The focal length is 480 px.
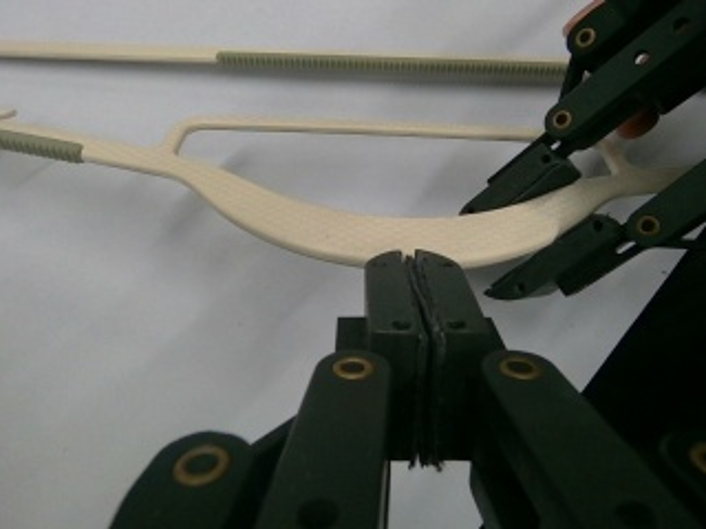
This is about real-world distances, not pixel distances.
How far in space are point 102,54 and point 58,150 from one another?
0.239 ft

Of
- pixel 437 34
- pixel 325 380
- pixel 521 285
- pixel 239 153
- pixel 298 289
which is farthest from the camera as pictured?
pixel 437 34

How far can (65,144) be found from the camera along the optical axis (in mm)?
157

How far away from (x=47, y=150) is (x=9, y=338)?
65mm

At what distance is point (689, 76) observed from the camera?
130mm

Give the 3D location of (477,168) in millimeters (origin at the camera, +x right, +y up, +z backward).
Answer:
(50, 38, -191)

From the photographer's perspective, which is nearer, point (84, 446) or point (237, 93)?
point (84, 446)

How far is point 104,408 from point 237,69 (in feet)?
0.476

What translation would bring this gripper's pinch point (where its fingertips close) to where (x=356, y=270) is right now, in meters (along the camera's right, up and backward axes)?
(-0.010, 0.005, -0.061)

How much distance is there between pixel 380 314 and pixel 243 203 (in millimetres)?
56

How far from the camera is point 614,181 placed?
0.136 metres

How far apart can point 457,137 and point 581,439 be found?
6.24 inches

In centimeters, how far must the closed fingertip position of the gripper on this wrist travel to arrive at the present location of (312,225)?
2.7

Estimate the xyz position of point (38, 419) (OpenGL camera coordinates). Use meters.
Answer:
(-0.101, -0.050, -0.154)

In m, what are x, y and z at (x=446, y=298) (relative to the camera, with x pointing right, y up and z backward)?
(0.016, -0.006, -0.083)

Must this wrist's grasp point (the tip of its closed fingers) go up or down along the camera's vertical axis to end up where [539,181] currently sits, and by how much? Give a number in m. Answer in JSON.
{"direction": "up", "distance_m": 0.030}

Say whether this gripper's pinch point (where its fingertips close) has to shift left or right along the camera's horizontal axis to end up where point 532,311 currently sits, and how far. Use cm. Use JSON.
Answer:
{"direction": "right", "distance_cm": 5.3}

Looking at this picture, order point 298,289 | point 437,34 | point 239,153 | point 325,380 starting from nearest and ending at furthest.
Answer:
1. point 325,380
2. point 298,289
3. point 239,153
4. point 437,34

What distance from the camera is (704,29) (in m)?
0.114

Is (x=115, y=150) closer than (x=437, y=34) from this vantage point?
Yes

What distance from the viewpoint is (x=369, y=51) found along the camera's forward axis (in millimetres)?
214

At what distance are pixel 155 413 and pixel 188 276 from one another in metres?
0.047

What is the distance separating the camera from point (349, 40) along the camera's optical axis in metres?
0.217

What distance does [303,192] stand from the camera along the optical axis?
0.610 feet

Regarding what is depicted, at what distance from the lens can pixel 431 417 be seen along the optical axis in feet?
0.253

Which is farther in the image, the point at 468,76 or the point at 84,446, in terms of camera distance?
the point at 468,76

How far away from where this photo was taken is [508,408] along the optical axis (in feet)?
0.198
